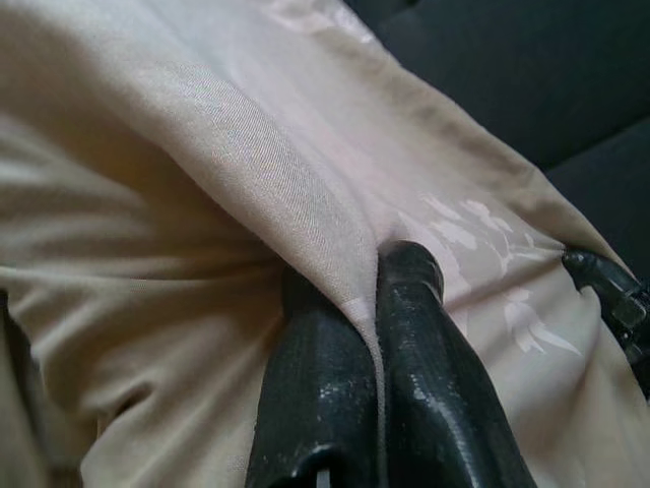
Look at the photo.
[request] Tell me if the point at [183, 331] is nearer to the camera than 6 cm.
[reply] Nope.
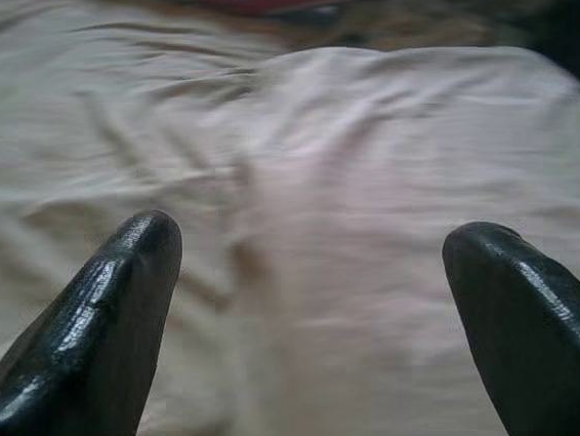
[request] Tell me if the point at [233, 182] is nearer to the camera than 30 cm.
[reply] Nope.
